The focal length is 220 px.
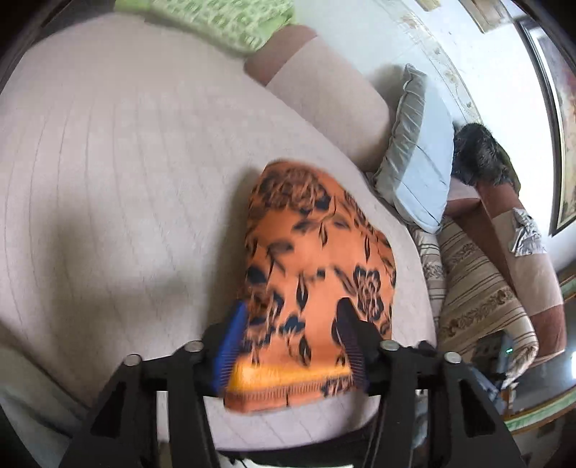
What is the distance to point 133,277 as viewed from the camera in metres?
0.160

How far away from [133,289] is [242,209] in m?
0.181

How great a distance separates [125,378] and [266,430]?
0.175 meters

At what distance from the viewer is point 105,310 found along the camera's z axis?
0.132m

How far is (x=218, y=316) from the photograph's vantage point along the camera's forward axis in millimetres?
204

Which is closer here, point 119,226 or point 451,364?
point 451,364

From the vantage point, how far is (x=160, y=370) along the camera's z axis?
62 mm

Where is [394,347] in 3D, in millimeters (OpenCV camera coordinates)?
(41, 41, 73)

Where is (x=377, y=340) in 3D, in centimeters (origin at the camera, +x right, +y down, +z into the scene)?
(3.7, 4.1, 8.0)

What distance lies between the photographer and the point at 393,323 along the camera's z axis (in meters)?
0.425

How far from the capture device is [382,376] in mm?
63

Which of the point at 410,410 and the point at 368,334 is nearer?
the point at 410,410

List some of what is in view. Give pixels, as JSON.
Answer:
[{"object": "green patterned pillow", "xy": [223, 21]}, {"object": "striped cloth", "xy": [475, 284]}, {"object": "orange garment", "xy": [317, 273]}, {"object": "light blue pillow", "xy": [421, 169]}]

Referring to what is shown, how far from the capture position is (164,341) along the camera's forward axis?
0.502 ft

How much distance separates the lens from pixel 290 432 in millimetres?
165

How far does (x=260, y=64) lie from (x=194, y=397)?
0.737 m

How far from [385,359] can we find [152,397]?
0.088 meters

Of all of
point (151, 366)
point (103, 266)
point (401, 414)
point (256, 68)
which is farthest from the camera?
point (256, 68)
